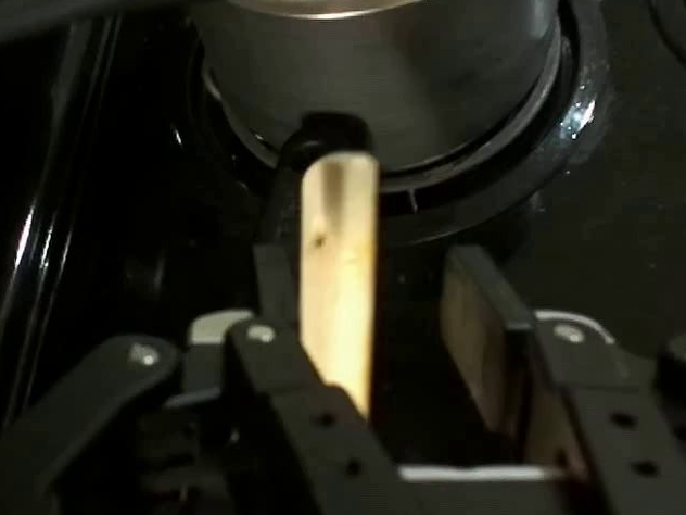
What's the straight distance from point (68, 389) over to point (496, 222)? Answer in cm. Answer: approx. 30.2 cm
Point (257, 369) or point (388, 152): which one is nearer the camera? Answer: point (257, 369)
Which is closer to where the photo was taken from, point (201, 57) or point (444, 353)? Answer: point (444, 353)
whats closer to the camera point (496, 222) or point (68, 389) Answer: point (68, 389)
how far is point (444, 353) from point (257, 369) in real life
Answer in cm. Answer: approx. 25.6 cm
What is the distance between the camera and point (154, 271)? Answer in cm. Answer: approx. 40.0 cm
